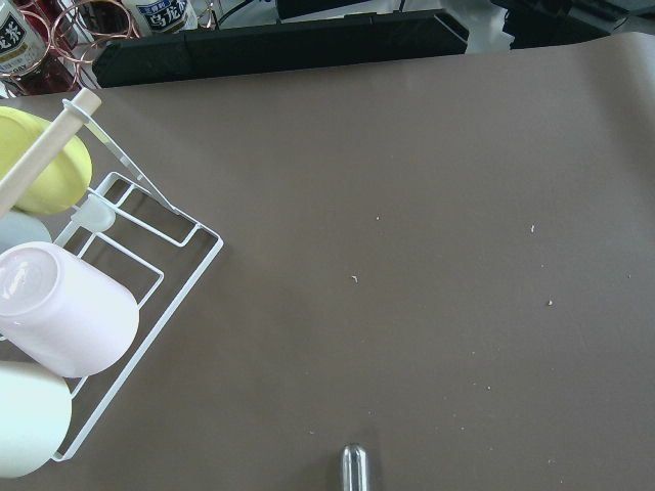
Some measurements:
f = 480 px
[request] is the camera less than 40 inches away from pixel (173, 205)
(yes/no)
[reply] yes
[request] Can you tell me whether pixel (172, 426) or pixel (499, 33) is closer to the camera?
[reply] pixel (172, 426)
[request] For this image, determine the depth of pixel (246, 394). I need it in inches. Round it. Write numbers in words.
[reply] sixteen inches
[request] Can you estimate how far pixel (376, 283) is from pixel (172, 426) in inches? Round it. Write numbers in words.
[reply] eight inches
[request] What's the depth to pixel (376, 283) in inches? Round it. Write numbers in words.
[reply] seventeen inches
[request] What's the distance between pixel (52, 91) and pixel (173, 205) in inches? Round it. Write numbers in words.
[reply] nine inches
